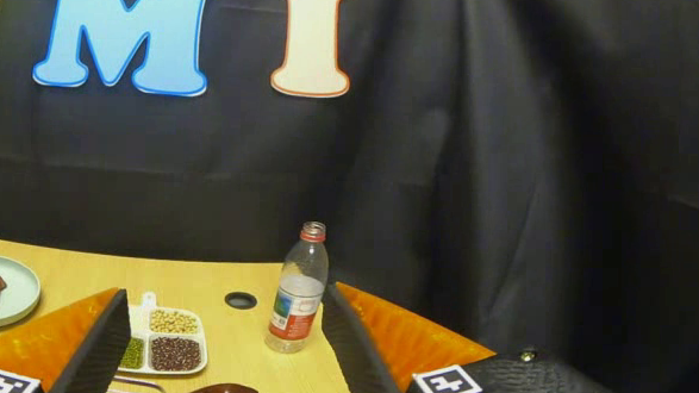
Which of the spot at <276, 328> or the spot at <389, 7> is the shorter distance from the camera? spot at <276, 328>
Depth-wise, which is further back, the spot at <332, 360> or the spot at <279, 118>? spot at <279, 118>
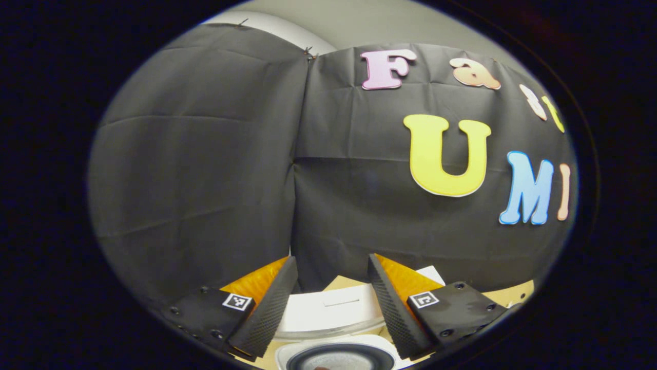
Which of the spot at <256, 229> or the spot at <215, 176> is the shorter distance from the camera? spot at <215, 176>
Depth-wise, which is further back, the spot at <373, 107> or the spot at <303, 244>? spot at <303, 244>
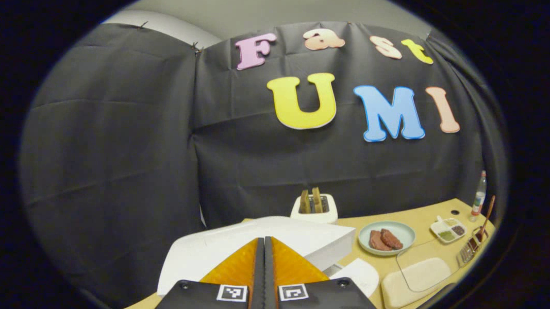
Which of the pale plate located at <386, 237> or the spot at <385, 216> is the shorter distance from the camera? pale plate located at <386, 237>
Depth-wise, which is further back, the spot at <349, 174> or the white toaster located at <314, 209>? spot at <349, 174>
